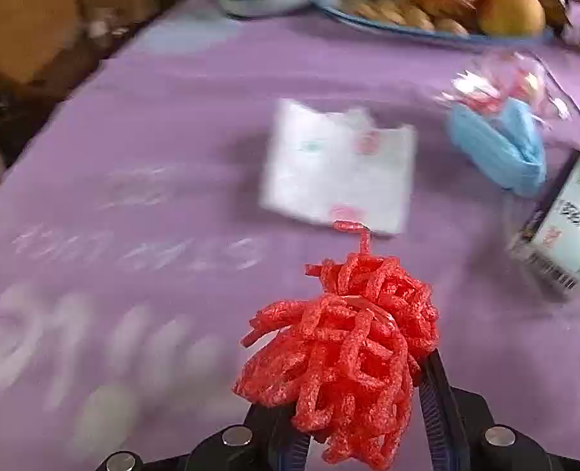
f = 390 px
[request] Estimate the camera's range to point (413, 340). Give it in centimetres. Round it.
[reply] around 10 centimeters
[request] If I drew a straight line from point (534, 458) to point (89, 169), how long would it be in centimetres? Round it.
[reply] around 32 centimeters
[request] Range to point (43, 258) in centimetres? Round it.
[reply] around 22 centimeters
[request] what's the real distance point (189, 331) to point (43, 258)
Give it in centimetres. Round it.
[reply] around 13 centimeters
